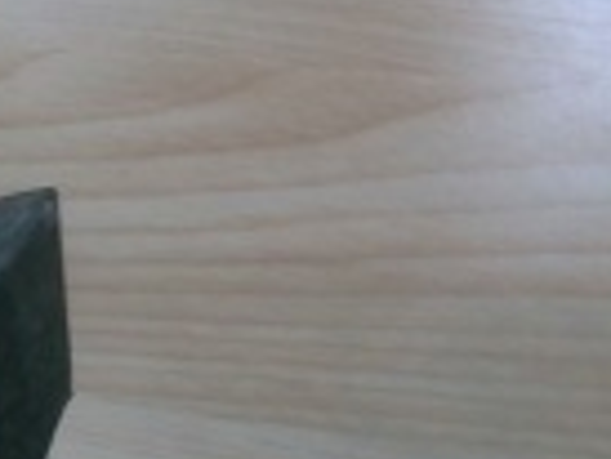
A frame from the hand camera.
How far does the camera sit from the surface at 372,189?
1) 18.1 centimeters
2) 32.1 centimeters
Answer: 1) 18.1 centimeters
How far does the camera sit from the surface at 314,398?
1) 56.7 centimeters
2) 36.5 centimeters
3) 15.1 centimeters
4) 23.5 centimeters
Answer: 3) 15.1 centimeters
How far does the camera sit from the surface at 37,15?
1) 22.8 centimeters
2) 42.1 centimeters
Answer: 1) 22.8 centimeters
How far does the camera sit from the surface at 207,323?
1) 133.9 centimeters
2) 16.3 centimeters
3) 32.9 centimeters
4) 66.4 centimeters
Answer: 2) 16.3 centimeters
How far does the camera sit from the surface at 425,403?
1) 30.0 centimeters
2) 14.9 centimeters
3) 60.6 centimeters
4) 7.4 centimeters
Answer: 2) 14.9 centimeters
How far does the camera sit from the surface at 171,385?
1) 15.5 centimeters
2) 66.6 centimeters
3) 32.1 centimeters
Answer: 1) 15.5 centimeters
